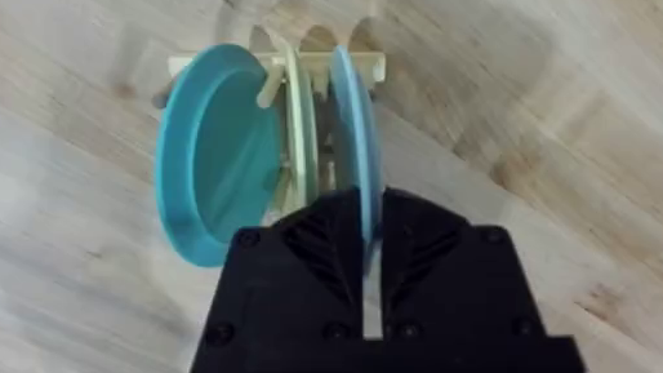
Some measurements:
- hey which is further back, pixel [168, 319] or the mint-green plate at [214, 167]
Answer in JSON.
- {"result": "pixel [168, 319]"}
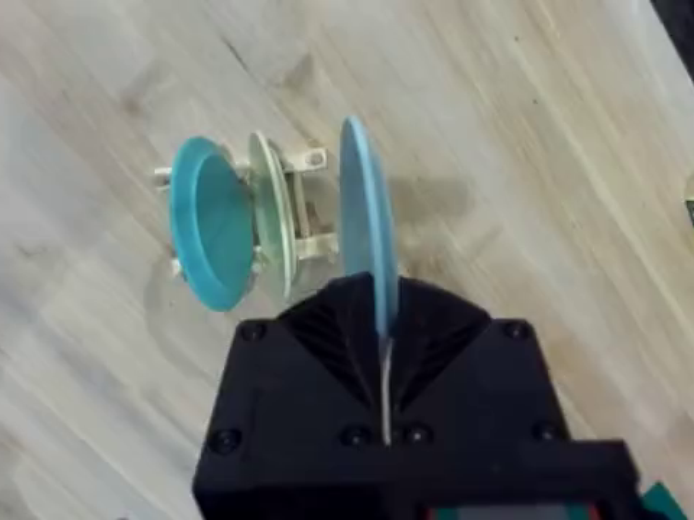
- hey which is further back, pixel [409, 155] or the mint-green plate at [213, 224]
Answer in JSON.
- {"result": "pixel [409, 155]"}
